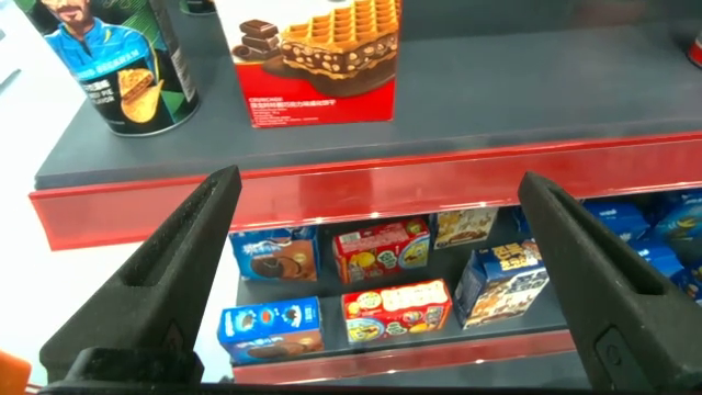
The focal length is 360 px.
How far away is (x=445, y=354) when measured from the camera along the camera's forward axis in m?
0.538

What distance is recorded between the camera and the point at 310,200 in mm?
229

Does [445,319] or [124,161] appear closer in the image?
[124,161]

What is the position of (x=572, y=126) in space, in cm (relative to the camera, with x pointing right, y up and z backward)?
(14.5, 4.9, -23.1)

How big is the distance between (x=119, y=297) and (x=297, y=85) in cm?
16.7

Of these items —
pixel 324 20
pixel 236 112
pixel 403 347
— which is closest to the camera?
pixel 324 20

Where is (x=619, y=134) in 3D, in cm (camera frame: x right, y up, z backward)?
(17.8, 4.5, -23.4)

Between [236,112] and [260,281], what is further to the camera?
[260,281]

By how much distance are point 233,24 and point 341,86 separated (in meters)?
0.069

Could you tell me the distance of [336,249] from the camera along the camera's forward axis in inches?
21.87

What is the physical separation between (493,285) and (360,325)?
0.183m

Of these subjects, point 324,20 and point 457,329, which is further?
point 457,329

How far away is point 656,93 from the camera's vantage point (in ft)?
0.839

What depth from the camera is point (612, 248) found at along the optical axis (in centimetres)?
9.1

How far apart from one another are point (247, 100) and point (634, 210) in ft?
1.954

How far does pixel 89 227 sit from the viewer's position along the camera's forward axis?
219 mm

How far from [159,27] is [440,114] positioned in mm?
181

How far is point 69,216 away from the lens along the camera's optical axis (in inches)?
8.42

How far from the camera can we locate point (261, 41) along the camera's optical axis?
0.622ft

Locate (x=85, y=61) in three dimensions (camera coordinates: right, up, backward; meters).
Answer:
(-0.147, 0.078, -0.196)

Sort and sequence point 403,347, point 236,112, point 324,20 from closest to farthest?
1. point 324,20
2. point 236,112
3. point 403,347

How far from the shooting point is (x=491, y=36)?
31.3 centimetres

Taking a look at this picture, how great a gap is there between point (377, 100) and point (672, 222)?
0.640 metres
